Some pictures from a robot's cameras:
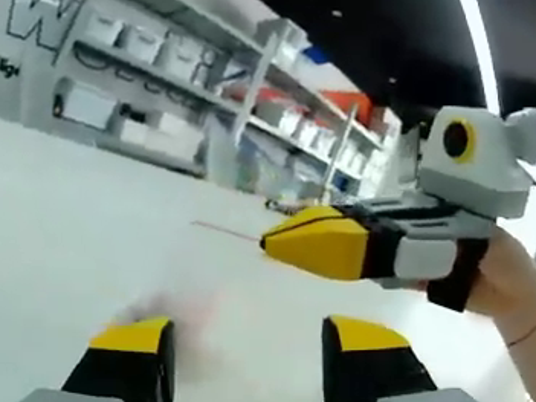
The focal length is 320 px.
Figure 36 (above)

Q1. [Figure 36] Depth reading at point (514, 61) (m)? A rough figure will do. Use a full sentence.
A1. Point (514, 61) has a depth from the camera of 2.5 m.

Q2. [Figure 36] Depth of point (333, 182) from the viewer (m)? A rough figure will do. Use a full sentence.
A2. The distance between the lens and point (333, 182) is 4.5 m.

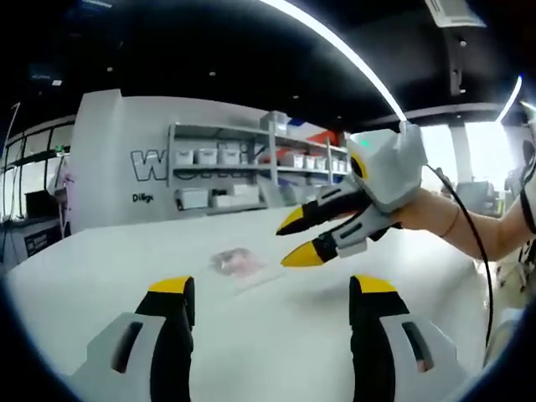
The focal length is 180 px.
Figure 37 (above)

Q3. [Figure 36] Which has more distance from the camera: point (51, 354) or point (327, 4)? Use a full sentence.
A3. Between point (327, 4) and point (51, 354), the greater distance from the camera belongs to point (327, 4).

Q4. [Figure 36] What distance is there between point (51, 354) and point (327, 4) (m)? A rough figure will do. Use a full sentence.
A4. In the real scene, point (51, 354) and point (327, 4) are separated by 3.7 m, point to point.

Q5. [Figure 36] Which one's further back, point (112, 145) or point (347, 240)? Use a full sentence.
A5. When point (112, 145) and point (347, 240) are compared by camera distance, the farther is point (112, 145).

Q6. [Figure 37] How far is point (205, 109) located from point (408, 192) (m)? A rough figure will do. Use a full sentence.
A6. The distance of point (205, 109) from point (408, 192) is about 3.4 m.

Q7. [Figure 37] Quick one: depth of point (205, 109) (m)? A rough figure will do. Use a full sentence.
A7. Relative to the camera, point (205, 109) sits at a depth of 2.8 m.

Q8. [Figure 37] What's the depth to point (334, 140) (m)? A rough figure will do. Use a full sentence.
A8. The range from the camera to point (334, 140) is 4.6 m.

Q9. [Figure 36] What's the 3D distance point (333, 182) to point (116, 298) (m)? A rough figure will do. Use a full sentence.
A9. Going straight from point (333, 182) to point (116, 298) covers 4.4 m.

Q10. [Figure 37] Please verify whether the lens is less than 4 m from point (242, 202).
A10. Yes

